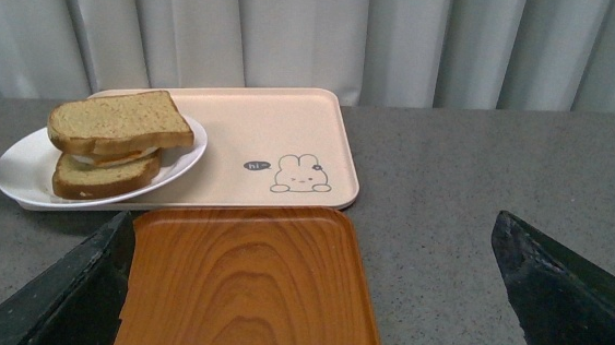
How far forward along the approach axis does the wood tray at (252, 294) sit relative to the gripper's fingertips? 17.1 cm
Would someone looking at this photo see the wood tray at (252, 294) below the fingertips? yes
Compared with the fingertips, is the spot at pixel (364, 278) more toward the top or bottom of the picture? bottom
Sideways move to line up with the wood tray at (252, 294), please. left by 2.3 cm
